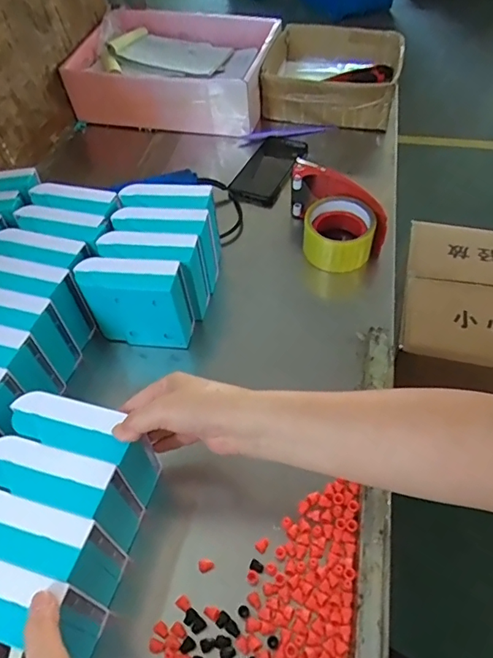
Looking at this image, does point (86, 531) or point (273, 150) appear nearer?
point (86, 531)

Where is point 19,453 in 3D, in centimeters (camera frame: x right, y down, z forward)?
(-18.9, 10.3, 40.6)

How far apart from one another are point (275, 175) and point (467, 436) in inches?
28.31

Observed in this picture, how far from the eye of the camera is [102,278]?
0.526 metres

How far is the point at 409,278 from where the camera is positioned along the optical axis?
113.6 centimetres

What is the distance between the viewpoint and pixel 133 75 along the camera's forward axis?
0.833 metres

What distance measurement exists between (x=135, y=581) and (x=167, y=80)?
0.751m

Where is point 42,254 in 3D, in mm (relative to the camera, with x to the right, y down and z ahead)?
(-234, -85, 560)

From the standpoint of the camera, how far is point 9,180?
64.1 cm

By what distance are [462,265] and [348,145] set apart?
471 mm

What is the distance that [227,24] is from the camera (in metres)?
0.930

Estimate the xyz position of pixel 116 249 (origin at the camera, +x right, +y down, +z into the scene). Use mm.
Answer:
(-149, -91, 559)

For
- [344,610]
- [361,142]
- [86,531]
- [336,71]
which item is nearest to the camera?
[86,531]

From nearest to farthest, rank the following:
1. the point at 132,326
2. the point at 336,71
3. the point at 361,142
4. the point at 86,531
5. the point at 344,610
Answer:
the point at 86,531, the point at 344,610, the point at 132,326, the point at 361,142, the point at 336,71

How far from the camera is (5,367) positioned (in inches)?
18.19

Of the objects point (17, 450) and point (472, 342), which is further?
point (472, 342)

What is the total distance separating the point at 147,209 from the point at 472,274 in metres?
0.830

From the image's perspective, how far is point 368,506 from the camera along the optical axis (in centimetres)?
43.6

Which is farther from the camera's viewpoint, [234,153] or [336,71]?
[336,71]

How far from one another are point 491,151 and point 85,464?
6.379 feet

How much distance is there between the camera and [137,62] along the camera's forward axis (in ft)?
2.843

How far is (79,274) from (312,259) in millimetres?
295

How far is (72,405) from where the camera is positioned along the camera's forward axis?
429 millimetres
